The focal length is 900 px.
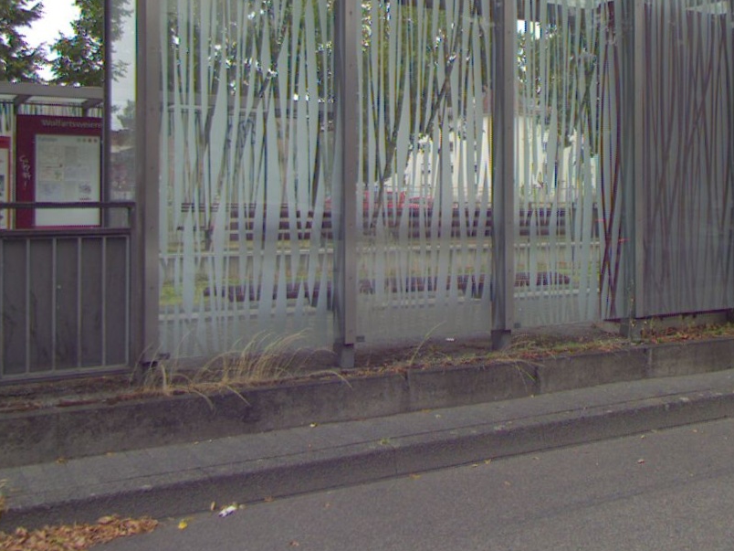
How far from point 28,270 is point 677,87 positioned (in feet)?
16.2

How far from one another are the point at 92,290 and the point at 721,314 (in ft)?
16.4

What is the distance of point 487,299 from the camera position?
616cm

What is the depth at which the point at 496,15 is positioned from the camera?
19.0 feet

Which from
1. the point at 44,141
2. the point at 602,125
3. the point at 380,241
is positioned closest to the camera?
the point at 380,241

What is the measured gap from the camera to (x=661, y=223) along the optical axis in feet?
22.6

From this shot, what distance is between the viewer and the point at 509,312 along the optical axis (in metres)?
6.20

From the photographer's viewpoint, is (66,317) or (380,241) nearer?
(66,317)

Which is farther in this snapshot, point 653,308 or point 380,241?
point 653,308

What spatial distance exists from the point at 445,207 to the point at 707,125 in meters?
2.62

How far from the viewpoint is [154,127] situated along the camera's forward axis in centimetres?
476

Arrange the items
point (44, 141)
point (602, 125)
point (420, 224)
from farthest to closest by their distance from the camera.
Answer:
1. point (44, 141)
2. point (602, 125)
3. point (420, 224)

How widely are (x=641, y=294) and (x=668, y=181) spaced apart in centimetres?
88

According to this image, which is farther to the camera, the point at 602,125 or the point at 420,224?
the point at 602,125

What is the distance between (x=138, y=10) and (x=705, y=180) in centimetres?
462

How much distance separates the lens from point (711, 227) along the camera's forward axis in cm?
715

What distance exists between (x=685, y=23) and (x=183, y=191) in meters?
4.31

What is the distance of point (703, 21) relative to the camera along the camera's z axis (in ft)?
23.1

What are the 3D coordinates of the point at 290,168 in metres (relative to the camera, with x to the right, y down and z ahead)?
(-0.45, -0.60, 5.22)

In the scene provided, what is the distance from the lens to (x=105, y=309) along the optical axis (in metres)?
4.74

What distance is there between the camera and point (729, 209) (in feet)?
23.5

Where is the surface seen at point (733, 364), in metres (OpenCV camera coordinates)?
(2.77, 0.63, 6.84)

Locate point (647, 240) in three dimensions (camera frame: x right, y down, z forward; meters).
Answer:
(2.14, -0.26, 6.83)
